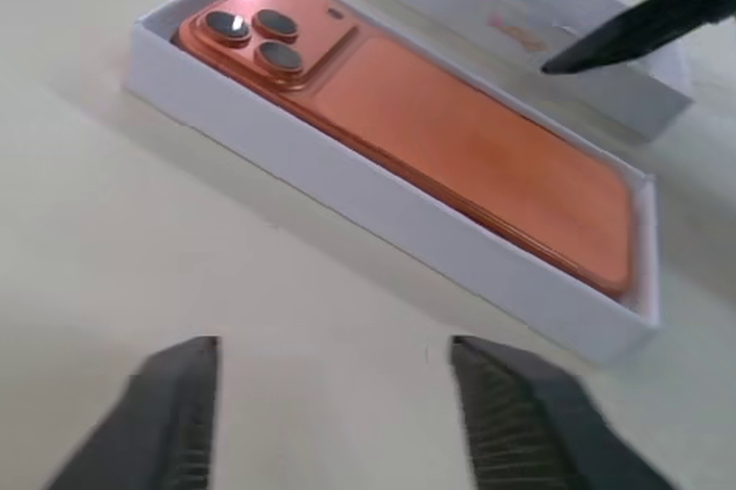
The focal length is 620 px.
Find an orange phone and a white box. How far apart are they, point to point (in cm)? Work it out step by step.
Orange phone: pixel (280, 36), depth ≈ 19.9 cm
White box: pixel (601, 327), depth ≈ 18.5 cm
Offset across the image ≈ 13.6 cm
Depth offset = 19.9 - 18.5 = 1.4 cm
Total distance = sqrt(offset across the image^2 + depth offset^2) = sqrt(13.6^2 + 1.4^2) = 13.7 cm
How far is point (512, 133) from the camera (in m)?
0.222
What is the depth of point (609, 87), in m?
0.308
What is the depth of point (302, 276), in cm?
18.1
